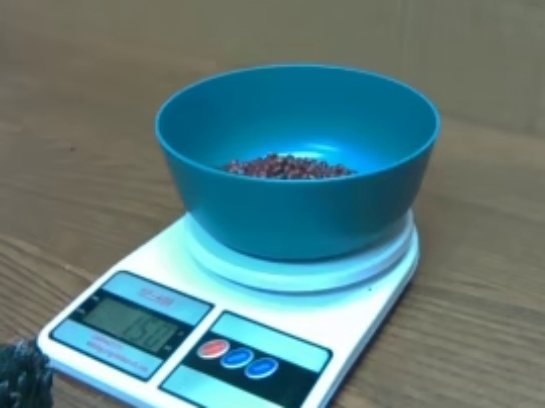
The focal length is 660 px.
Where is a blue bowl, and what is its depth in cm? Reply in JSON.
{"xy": [344, 116], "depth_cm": 46.6}
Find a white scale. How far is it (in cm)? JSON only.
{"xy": [212, 334], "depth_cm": 33.8}
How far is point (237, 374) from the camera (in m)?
0.316
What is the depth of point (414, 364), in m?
0.353
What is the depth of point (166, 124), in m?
0.387
